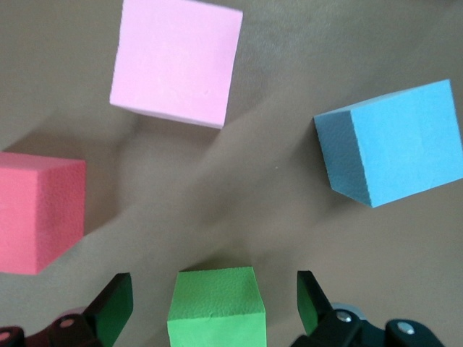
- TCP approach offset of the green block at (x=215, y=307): 0.8 centimetres
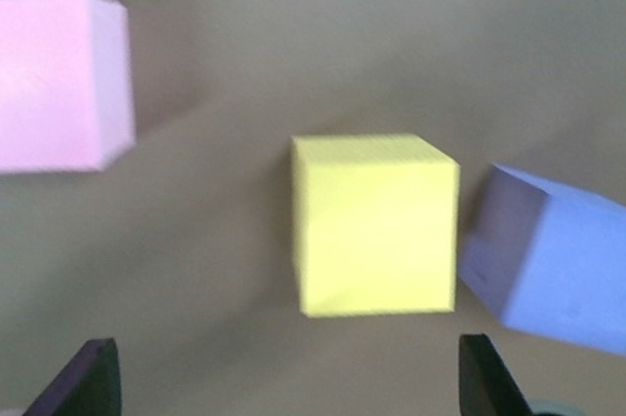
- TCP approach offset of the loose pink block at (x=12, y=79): 4.4 centimetres
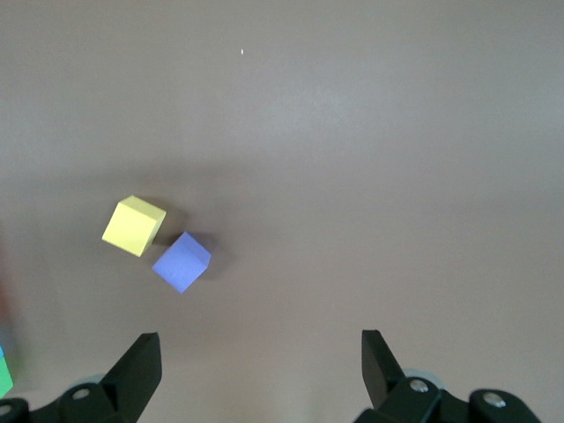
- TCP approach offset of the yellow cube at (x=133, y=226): 33.6 centimetres
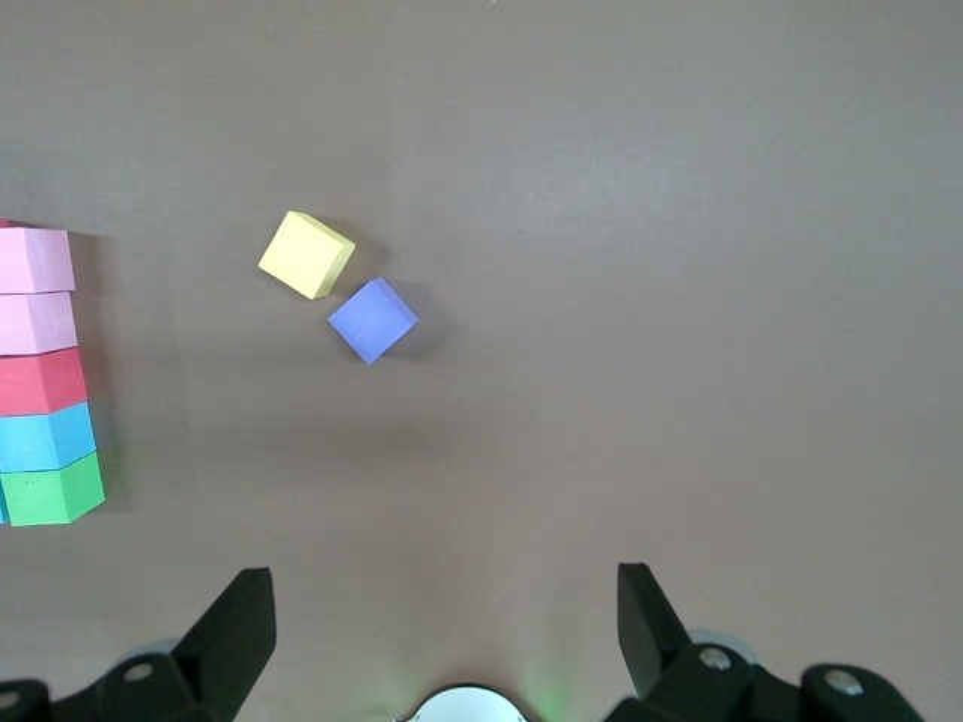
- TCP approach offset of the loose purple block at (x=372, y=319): 41.4 centimetres
